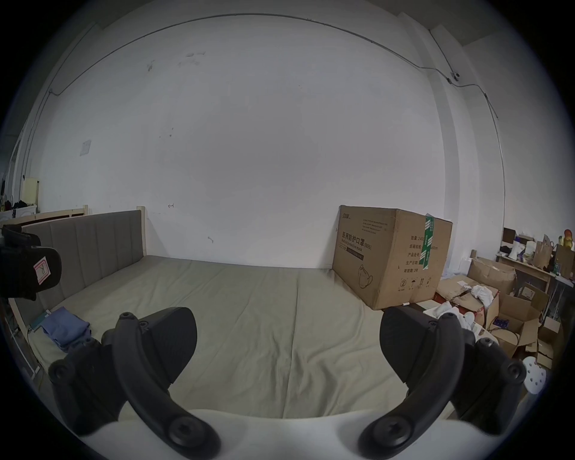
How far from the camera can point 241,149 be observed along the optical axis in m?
1.067

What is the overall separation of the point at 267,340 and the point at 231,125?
50.63 inches

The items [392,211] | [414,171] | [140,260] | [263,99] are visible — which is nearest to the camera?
[392,211]

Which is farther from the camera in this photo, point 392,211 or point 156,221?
point 156,221

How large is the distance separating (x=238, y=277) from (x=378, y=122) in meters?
1.639

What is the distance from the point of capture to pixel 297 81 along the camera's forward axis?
103.1 centimetres

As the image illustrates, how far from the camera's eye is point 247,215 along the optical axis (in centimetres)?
114.2

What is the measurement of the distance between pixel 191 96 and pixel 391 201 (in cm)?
185.3

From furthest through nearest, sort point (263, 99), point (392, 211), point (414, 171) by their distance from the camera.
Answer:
1. point (414, 171)
2. point (263, 99)
3. point (392, 211)

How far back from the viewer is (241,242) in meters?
1.161

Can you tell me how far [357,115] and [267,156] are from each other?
844 millimetres

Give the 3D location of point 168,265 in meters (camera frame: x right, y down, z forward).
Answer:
(-0.777, 0.232, 0.923)

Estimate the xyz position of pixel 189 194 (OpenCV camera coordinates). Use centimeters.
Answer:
(-69.3, -25.3, 105.8)

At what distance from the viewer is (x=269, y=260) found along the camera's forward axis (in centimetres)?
120.9

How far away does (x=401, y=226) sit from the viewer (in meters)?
0.650

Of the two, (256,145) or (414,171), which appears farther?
(414,171)

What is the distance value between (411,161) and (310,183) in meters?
1.031

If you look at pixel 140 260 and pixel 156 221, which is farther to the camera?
pixel 156 221

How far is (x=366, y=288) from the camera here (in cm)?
80.2

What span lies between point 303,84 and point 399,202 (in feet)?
4.182

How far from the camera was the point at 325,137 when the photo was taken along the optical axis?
1127mm

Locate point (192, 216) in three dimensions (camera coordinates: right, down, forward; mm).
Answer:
(-674, -101, 1083)

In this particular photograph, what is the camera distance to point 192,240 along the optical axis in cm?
110.7
